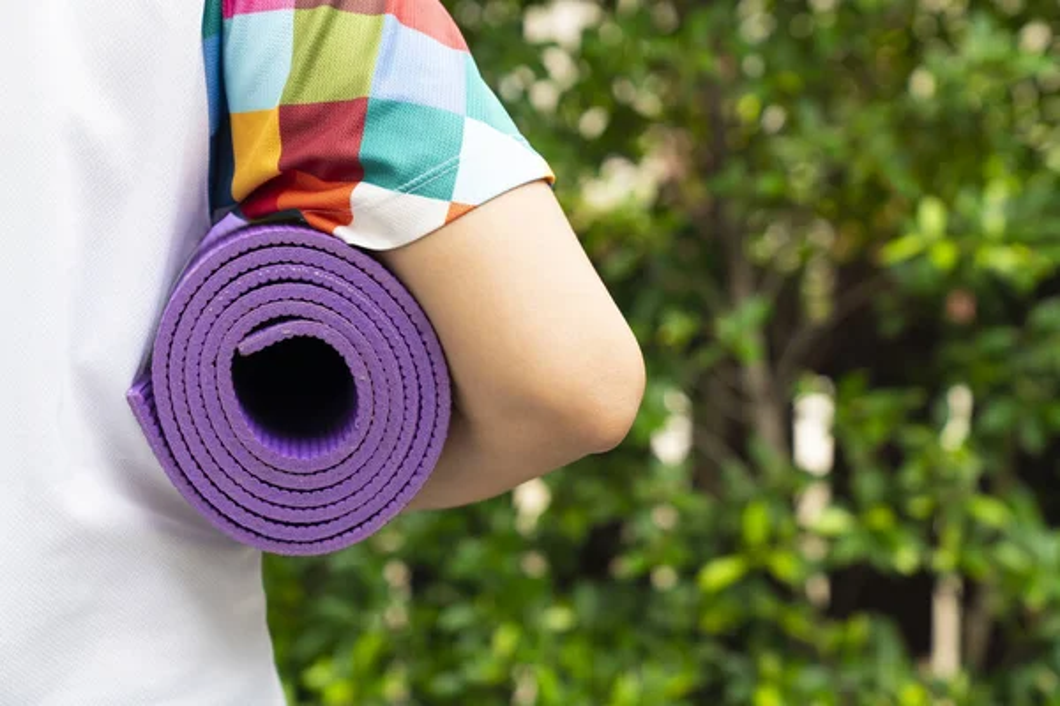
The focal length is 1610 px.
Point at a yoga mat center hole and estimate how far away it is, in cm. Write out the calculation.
Location: (295, 390)
Opposite edges: (232, 378), (355, 403)
Size in pixels = √((355 - 232)² + (403 - 378)²) = 126 px
Real size ≈ 4.9 cm
Depth = focal length × real size / size in pixels = 1610 × 4.9 / 126 = 62.6 cm
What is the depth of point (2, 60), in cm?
54.1
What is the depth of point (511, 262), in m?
0.545
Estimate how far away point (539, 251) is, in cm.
54.8
